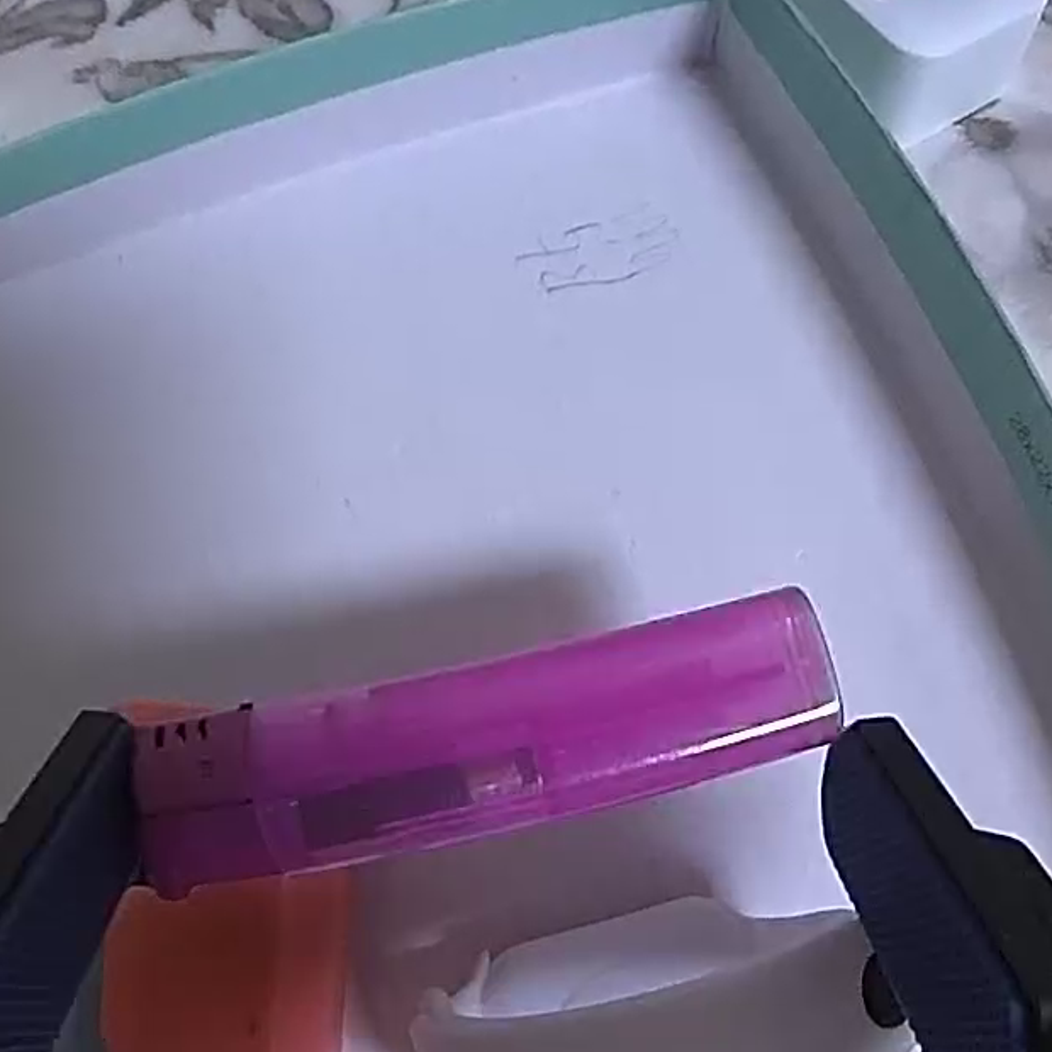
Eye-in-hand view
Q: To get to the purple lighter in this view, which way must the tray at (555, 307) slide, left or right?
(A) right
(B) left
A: B
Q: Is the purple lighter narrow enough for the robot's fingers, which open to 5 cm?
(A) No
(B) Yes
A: B
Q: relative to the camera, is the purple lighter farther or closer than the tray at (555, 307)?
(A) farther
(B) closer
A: B
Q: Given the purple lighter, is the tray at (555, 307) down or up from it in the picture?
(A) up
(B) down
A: A
